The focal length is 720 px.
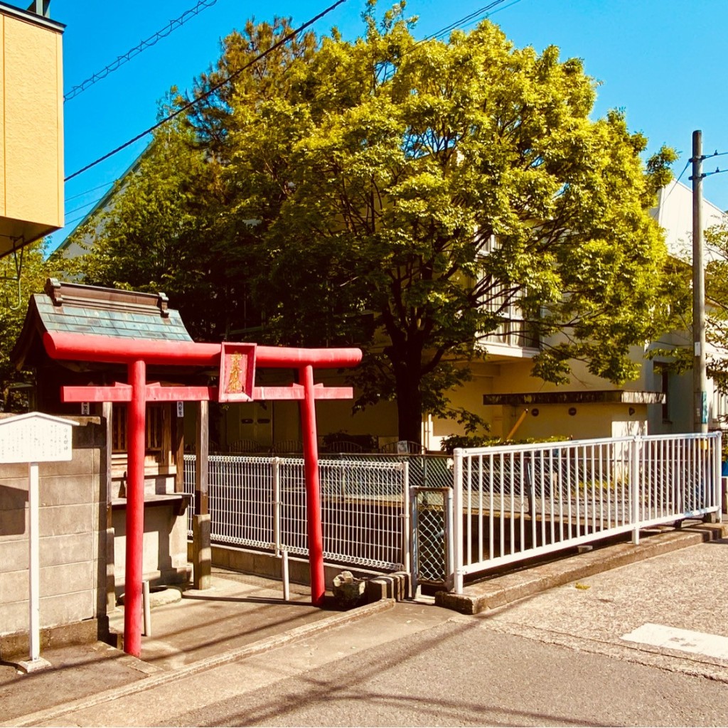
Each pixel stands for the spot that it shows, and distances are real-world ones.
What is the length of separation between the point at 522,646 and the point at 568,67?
14.1m

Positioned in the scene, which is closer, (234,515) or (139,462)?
(139,462)

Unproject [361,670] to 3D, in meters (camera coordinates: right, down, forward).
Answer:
(-0.02, 2.17, 5.12)

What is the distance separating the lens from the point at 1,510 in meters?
5.54

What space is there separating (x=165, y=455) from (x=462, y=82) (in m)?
9.14

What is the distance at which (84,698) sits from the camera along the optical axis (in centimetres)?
464

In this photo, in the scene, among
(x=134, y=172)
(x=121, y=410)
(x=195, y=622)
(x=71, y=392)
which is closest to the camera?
(x=71, y=392)

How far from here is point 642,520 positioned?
905 cm

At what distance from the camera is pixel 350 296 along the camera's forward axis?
1426cm

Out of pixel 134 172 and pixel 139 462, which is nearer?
pixel 139 462

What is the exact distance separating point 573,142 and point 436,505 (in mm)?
8930

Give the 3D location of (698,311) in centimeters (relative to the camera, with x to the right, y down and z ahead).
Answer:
(568, -90, 1223)

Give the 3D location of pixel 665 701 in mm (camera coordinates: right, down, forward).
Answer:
(1874, 2094, 4477)

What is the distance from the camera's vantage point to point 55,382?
31.8ft

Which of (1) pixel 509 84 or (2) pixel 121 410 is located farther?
(1) pixel 509 84

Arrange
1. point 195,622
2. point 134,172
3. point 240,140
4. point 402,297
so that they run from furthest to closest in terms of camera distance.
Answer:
point 134,172, point 240,140, point 402,297, point 195,622

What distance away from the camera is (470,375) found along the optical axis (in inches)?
731

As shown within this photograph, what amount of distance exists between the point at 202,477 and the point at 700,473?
22.9 ft

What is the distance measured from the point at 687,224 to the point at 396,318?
1188 cm

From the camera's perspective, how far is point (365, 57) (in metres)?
15.3

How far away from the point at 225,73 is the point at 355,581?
21877 millimetres

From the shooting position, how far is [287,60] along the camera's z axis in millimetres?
24547

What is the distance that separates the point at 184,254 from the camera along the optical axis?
62.0 ft
